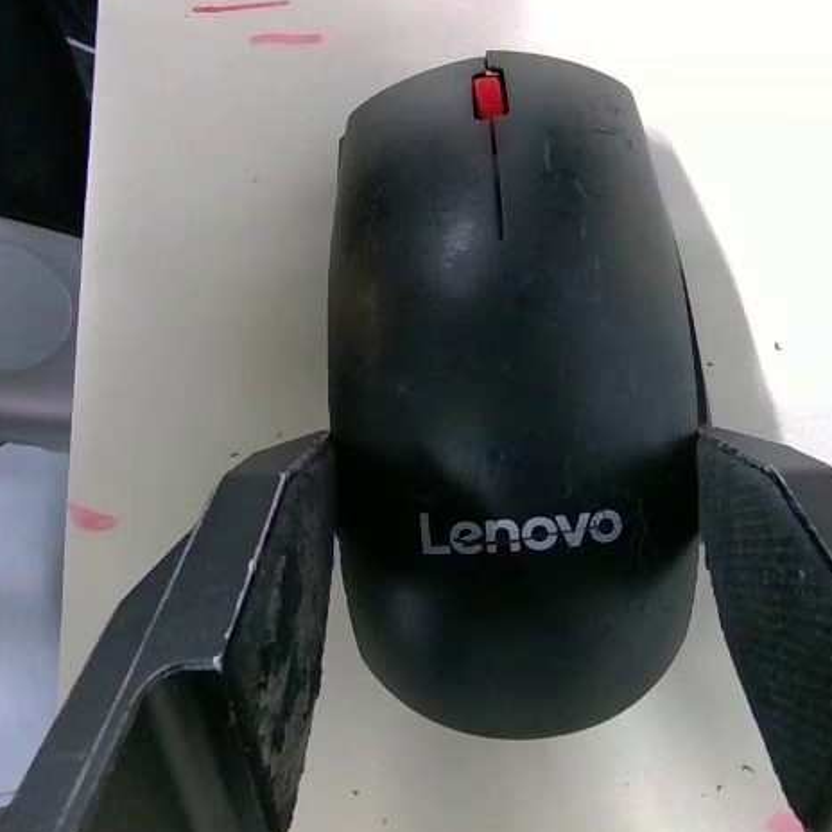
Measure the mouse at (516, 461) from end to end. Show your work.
True size ≈ 10.3 cm
Opposite edges: (516, 52), (516, 737)
Size in the image = 737 − 52 = 685 px
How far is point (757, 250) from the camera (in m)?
0.14
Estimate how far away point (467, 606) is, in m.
0.09
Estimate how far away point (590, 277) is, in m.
0.10
